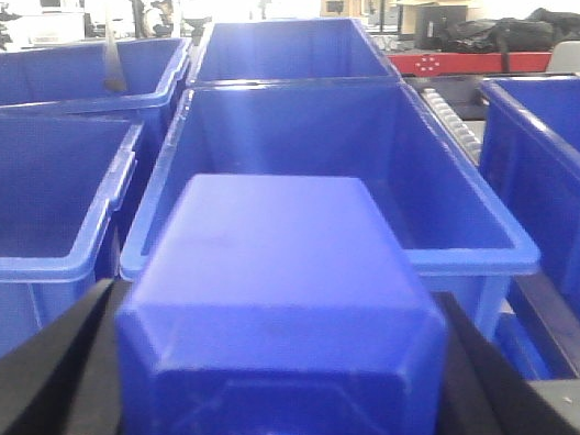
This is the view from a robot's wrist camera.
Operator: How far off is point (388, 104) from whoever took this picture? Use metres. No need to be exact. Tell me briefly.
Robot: The z-distance from the camera to point (388, 104) is 0.85 metres.
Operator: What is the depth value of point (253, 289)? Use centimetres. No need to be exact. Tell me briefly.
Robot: From where the picture was taken, point (253, 289) is about 8 centimetres away.
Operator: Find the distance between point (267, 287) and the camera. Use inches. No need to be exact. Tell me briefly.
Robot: The range from the camera to point (267, 287) is 3 inches.
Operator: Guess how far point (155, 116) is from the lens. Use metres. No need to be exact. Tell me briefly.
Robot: The z-distance from the camera to point (155, 116) is 0.73 metres.
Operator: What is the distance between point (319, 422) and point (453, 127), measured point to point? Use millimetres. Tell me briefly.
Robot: Straight-line distance, point (319, 422) to point (453, 127): 1086 millimetres.
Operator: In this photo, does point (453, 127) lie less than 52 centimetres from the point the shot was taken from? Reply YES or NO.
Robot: NO.
